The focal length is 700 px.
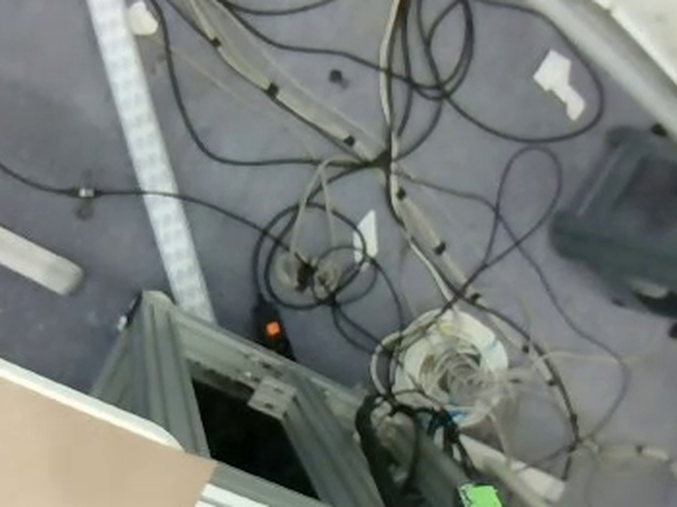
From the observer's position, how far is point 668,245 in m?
1.20

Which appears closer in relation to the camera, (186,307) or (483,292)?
(186,307)

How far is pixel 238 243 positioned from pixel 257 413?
1.152ft

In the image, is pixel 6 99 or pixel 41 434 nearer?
pixel 41 434

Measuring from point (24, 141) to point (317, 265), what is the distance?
596mm

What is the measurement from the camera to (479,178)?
1429mm

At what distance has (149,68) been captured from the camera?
3.918 feet

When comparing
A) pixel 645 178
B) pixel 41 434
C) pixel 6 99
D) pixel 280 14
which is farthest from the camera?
pixel 645 178

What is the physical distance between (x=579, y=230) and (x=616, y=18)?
1.490ft

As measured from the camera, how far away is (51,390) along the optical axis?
0.39 meters

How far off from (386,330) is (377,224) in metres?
0.22

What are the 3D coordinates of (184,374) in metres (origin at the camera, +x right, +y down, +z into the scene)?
(-0.187, 0.146, 0.831)

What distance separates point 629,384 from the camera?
1665 mm

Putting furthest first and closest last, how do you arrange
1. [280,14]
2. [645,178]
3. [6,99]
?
[645,178] → [280,14] → [6,99]

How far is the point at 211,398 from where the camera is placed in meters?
1.10

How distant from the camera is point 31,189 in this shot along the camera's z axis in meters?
1.17

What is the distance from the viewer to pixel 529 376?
155.6 cm

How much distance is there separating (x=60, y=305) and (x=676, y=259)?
112.4 centimetres

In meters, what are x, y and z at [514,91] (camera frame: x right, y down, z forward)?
(0.366, -0.342, 1.415)

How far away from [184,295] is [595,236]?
2.701ft

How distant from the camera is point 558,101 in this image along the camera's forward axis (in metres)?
1.45

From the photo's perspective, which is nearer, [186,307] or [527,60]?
[186,307]

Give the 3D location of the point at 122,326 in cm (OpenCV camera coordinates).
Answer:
(-40.2, 13.2, 126.3)
